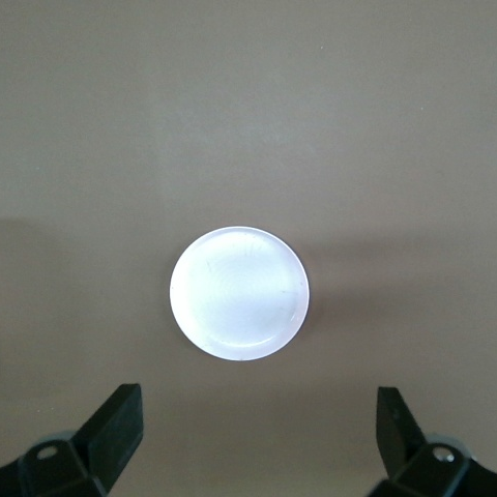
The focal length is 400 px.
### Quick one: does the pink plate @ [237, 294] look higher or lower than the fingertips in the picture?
Higher.

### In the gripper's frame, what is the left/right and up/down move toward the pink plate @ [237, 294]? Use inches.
2.3 in to the left, 1.8 in down.

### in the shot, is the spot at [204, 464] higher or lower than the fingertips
Lower.

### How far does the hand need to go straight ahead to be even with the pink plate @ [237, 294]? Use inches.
About 15.1 in.

